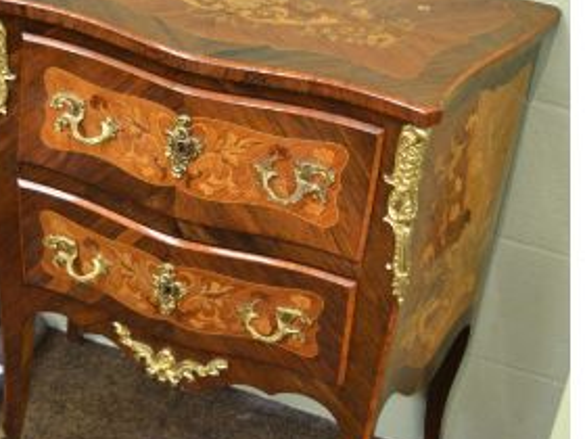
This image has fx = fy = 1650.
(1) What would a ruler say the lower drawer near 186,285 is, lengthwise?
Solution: about 0.44 meters
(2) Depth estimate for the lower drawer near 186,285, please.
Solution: about 2.11 meters
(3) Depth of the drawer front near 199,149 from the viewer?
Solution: about 2.00 meters
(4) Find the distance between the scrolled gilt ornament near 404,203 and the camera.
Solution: about 1.93 meters
